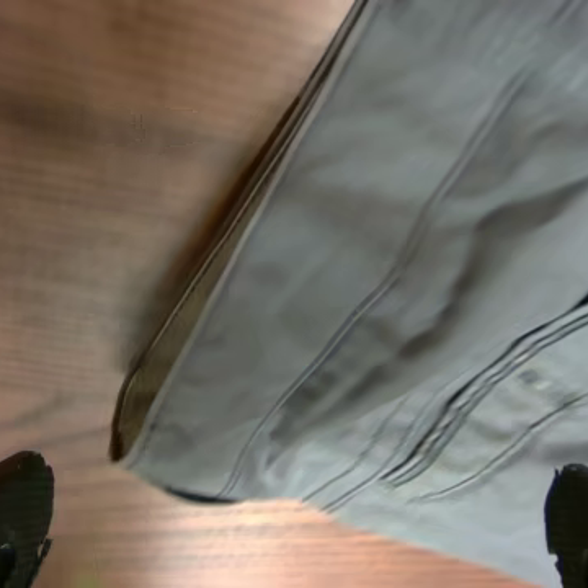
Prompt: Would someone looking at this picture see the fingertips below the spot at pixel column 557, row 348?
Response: yes

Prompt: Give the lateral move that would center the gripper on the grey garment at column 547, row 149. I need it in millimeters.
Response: 63 mm right

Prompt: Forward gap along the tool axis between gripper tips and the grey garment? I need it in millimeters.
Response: roughly 68 mm

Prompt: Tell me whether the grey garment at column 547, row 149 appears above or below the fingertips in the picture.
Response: above

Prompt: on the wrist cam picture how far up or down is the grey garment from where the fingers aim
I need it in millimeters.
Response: 46 mm up

